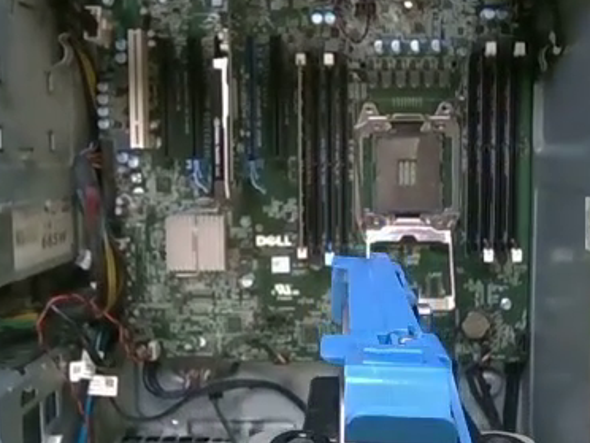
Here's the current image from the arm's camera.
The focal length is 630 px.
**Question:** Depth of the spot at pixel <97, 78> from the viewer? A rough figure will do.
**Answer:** 48 cm

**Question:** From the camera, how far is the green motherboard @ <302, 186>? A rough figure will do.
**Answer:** 47 cm

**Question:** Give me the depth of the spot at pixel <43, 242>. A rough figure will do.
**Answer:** 42 cm

